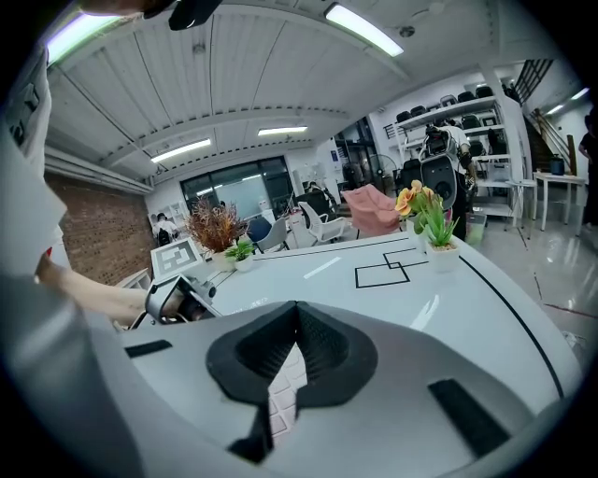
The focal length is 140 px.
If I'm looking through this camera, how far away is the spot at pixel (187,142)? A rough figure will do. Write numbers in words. two hundred twenty-three centimetres
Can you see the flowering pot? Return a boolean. true
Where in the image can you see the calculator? not in the image
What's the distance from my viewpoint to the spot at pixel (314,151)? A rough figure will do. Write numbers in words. four hundred fifty-one centimetres
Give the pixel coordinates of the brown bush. (216,225)
